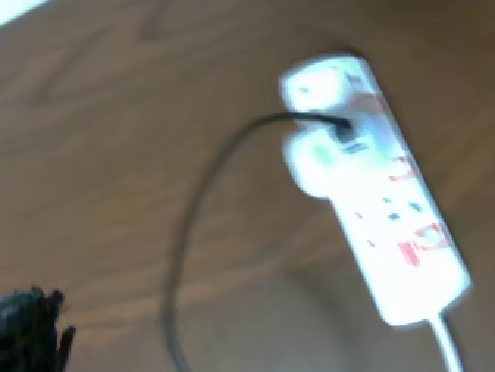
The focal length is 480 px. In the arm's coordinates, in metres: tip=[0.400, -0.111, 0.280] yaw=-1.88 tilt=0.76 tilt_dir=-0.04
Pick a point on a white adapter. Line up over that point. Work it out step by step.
White adapter: pixel (353, 168)
Where the gripper would land: (369, 297)
Offset right in the image ≈ -0.003 m
Offset up in the image ≈ 0.086 m
Image right, in the arm's axes = (cos(yaw), sin(yaw)) = (cos(-1.88), sin(-1.88)) = (-0.304, -0.953)
Image up, in the arm's axes = (-sin(yaw), cos(yaw)) = (0.953, -0.304)
Move = offset right * image right + offset up * image up = -0.003 * (-0.304, -0.953) + 0.086 * (0.953, -0.304) = (0.083, -0.023) m
New position = tip + move = (0.400, -0.111) + (0.083, -0.023) = (0.483, -0.134) m
Distance to move = sqrt(0.083^2 + (-0.023)^2) = 0.086 m
Lined up to begin with (within 0.02 m)? 0.086 >= 0.02, so no
